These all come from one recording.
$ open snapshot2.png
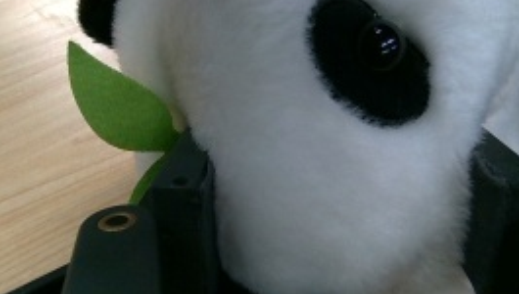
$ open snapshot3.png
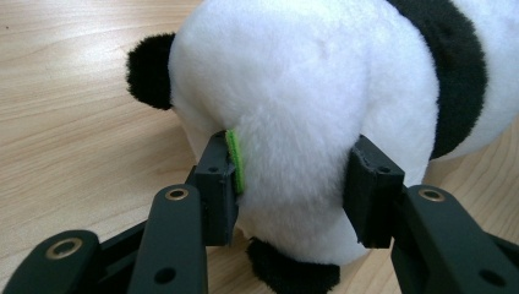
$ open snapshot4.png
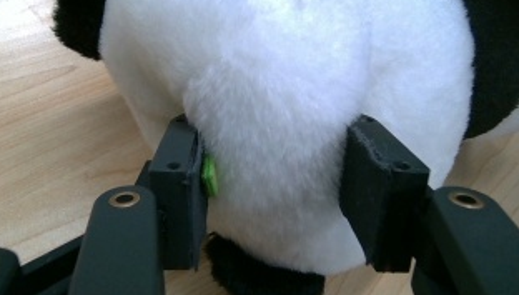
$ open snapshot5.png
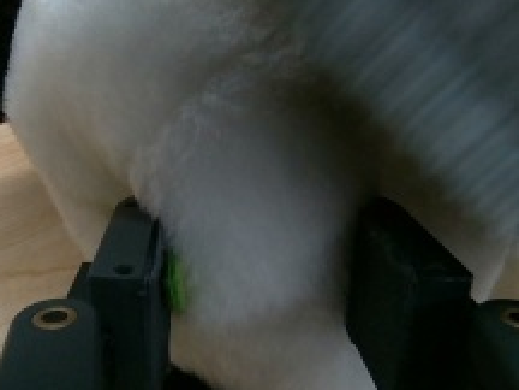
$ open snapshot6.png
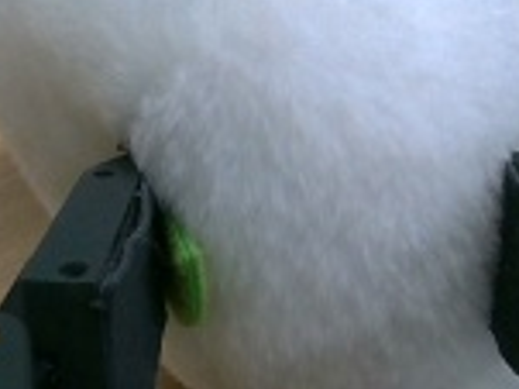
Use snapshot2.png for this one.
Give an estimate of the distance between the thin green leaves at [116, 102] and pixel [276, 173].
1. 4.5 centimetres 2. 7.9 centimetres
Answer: 1. 4.5 centimetres
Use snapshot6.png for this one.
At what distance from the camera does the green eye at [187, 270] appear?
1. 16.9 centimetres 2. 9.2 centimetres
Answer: 2. 9.2 centimetres
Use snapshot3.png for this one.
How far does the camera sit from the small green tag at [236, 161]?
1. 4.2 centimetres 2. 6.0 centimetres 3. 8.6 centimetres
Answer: 3. 8.6 centimetres
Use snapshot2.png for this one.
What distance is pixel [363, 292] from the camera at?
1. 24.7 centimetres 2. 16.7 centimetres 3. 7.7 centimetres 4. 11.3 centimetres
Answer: 3. 7.7 centimetres
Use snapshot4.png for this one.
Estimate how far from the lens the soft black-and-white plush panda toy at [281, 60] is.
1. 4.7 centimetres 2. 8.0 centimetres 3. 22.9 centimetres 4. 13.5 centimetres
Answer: 2. 8.0 centimetres
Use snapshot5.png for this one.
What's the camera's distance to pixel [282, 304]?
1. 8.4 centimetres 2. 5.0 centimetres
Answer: 1. 8.4 centimetres
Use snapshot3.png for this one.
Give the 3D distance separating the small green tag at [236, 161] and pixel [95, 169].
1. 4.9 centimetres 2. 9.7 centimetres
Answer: 2. 9.7 centimetres
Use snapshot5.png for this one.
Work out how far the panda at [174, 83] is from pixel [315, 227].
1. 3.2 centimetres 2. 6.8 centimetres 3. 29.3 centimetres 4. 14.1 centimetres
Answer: 1. 3.2 centimetres
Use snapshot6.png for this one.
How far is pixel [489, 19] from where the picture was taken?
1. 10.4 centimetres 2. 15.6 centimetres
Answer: 1. 10.4 centimetres
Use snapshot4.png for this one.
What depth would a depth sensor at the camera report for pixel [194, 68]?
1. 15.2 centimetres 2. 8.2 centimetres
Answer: 2. 8.2 centimetres
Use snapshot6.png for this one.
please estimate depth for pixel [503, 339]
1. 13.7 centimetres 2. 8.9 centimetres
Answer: 2. 8.9 centimetres
